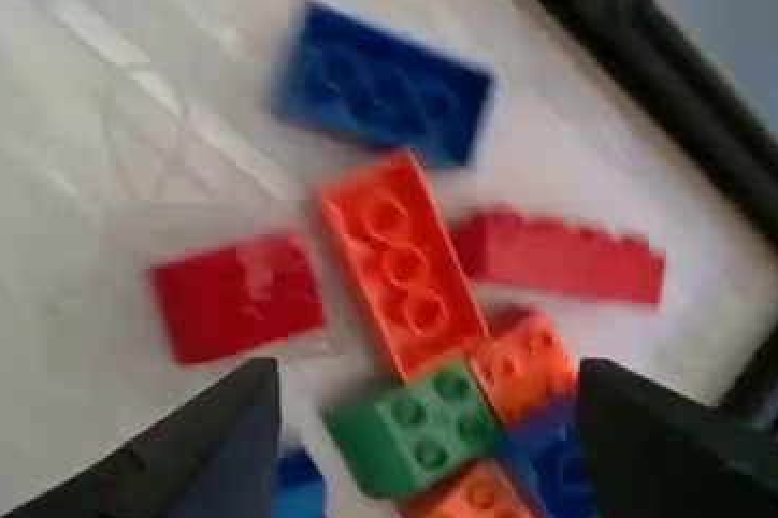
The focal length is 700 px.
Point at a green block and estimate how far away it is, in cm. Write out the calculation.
Pixel: (411, 430)
Edge pixels: (349, 464), (481, 398)
Size in the image = sqrt((481 - 349)^2 + (464 - 398)^2) = 148 px
Physical size ≈ 4.8 cm
Distance = focal length * physical size / size in the image = 700 * 4.8 / 148 = 22.7 cm
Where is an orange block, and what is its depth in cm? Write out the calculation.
Pixel: (396, 254)
Edge pixels: (364, 173), (442, 359)
Size in the image = sqrt((442 - 364)^2 + (359 - 173)^2) = 202 px
Physical size ≈ 6.3 cm
Distance = focal length * physical size / size in the image = 700 * 6.3 / 202 = 21.8 cm
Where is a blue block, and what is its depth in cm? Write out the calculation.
Pixel: (372, 87)
Edge pixels: (290, 56), (480, 119)
Size in the image = sqrt((480 - 290)^2 + (119 - 56)^2) = 200 px
Physical size ≈ 6.2 cm
Distance = focal length * physical size / size in the image = 700 * 6.2 / 200 = 21.7 cm
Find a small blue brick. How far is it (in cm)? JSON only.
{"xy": [297, 510], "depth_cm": 19.9}
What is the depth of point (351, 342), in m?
0.233
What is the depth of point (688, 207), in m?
0.260
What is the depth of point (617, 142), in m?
0.252
